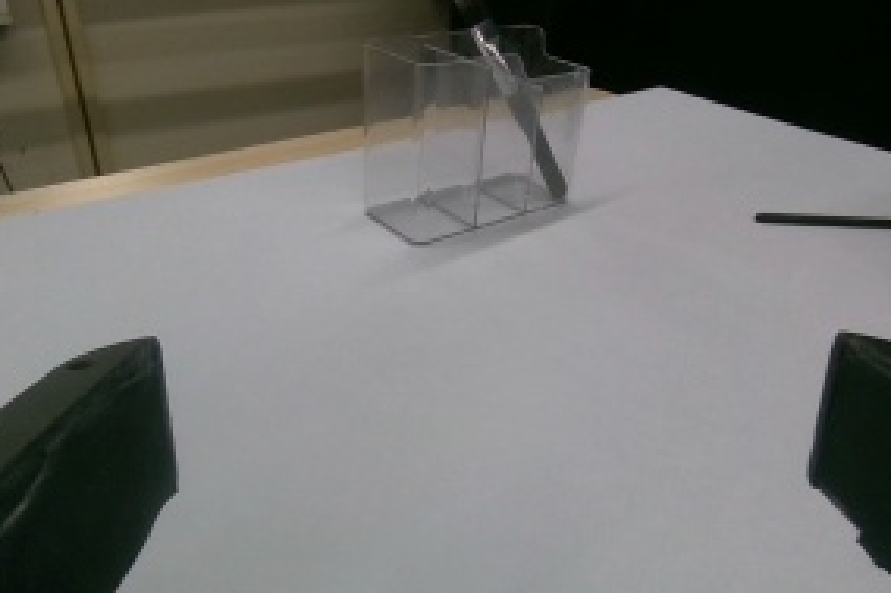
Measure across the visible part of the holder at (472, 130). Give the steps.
Real size ≈ 13.2 cm
Edge pixels: (365, 134), (578, 134)
Apparent size = 578 − 365 = 213 px
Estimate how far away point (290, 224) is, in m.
0.402
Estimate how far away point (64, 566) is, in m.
0.067
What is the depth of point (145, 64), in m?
1.401
